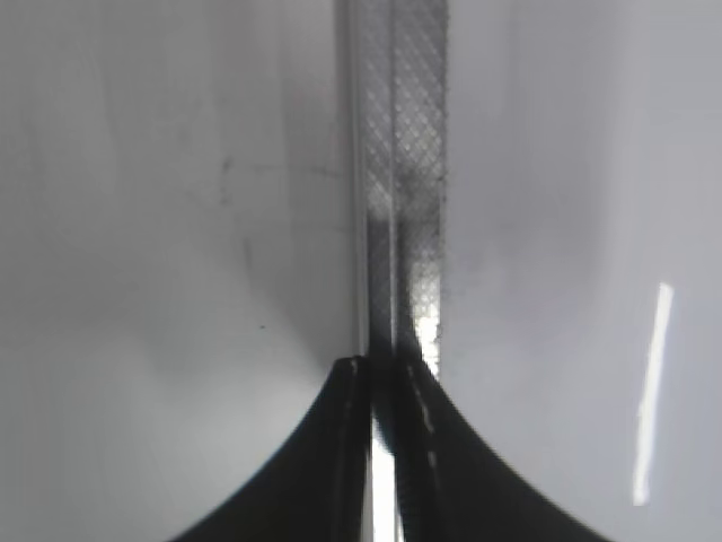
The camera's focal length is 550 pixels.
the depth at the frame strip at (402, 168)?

Depth: 10.7cm.

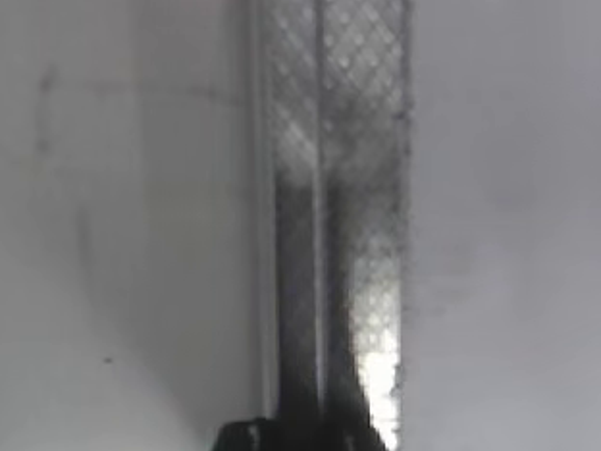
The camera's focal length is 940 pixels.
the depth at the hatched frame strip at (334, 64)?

Depth: 10.6cm.

